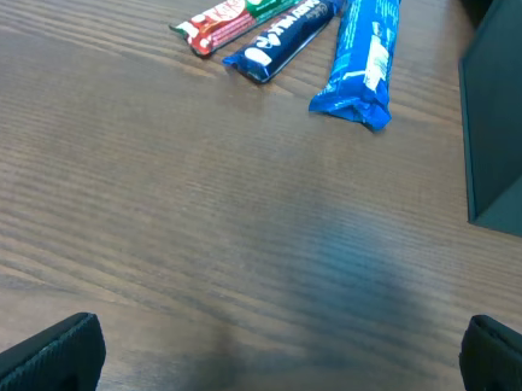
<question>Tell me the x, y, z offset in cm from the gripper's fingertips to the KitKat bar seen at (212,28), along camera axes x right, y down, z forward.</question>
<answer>(-5.1, -16.6, 21.2)</answer>
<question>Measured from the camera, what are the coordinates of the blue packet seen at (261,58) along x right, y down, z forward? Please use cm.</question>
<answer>(-1.3, -10.2, 29.0)</answer>
